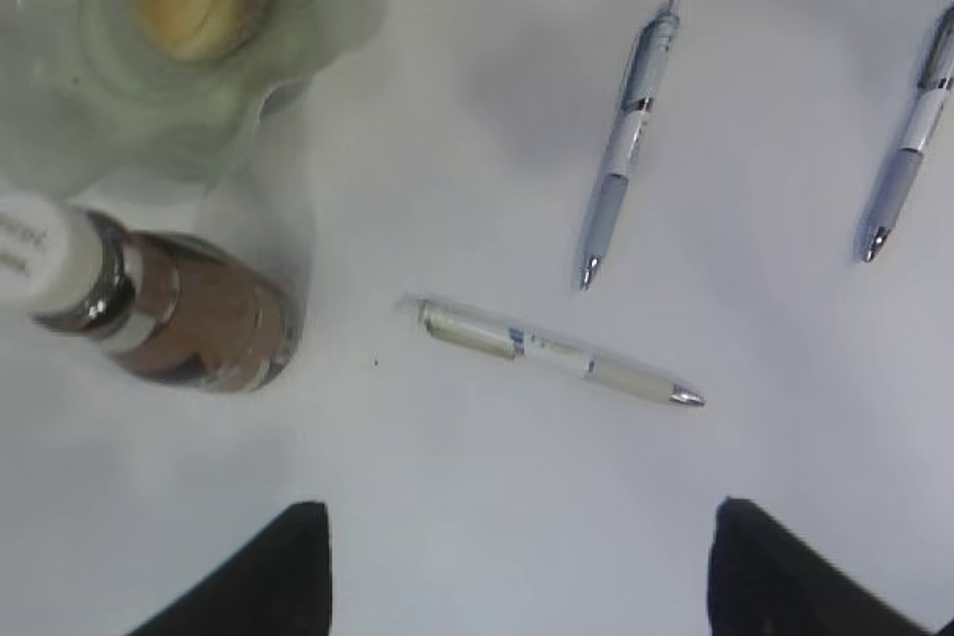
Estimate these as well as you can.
Operator: How far to the left or right of where the gripper is pointing is the pale blue pen seen at x=649, y=63?
Robot: 6.5 cm right
Operator: How far does the hand need to go straight ahead to be even with the pale blue pen seen at x=649, y=63?
Robot: roughly 29.7 cm
